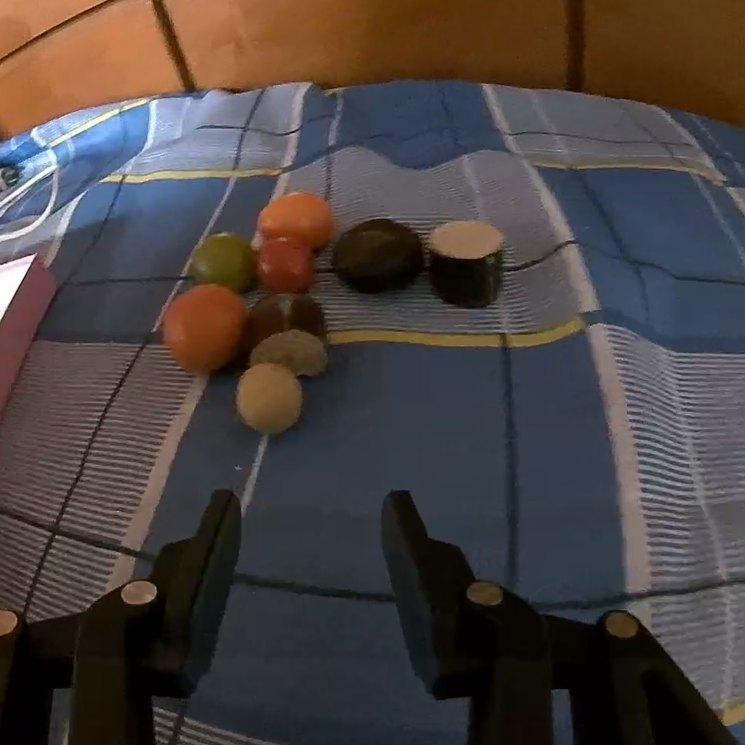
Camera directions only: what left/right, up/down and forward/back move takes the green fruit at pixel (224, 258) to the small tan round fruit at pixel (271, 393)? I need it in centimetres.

2.8 cm right, then 6.4 cm down, then 5.4 cm back

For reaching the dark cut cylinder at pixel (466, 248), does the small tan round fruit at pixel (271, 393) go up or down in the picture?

Up

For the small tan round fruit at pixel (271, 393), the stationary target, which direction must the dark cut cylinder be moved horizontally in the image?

Left

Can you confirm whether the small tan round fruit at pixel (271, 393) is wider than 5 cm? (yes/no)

No

